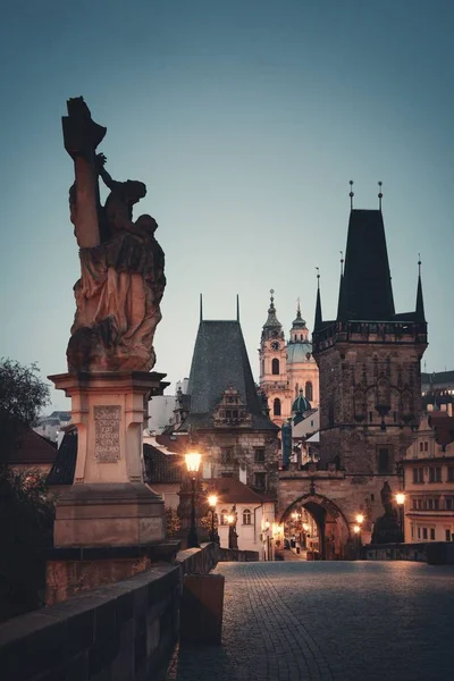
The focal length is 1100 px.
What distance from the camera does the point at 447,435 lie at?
3039 inches

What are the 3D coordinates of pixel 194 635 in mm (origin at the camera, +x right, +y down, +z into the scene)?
(-342, 3109, 11617)

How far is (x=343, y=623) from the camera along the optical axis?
13234 millimetres

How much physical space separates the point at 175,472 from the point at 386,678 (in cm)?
4951

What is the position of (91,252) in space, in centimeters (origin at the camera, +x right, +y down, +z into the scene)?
(-172, -112, 1398)

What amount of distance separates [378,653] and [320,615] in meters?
3.98

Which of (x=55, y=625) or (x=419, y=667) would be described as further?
(x=419, y=667)

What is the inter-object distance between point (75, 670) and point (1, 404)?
31692 millimetres

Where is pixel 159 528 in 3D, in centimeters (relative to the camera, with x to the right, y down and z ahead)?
(-81, 225, 1317)

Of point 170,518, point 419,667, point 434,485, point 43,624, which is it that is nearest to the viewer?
point 43,624

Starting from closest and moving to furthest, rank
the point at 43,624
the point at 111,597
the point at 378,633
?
1. the point at 43,624
2. the point at 111,597
3. the point at 378,633

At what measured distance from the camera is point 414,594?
18.0 meters

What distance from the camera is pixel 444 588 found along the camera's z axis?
19.4m

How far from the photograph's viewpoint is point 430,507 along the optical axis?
250ft

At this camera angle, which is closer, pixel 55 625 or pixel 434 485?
pixel 55 625

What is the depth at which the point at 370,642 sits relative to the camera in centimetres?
1131

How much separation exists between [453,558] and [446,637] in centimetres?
2049

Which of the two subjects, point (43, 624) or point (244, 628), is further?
point (244, 628)

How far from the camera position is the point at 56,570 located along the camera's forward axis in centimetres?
1244

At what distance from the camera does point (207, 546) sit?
2695cm

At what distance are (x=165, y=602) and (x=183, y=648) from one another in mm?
1300

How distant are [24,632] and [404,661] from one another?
6.07 meters

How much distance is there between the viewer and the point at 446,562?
31.2m
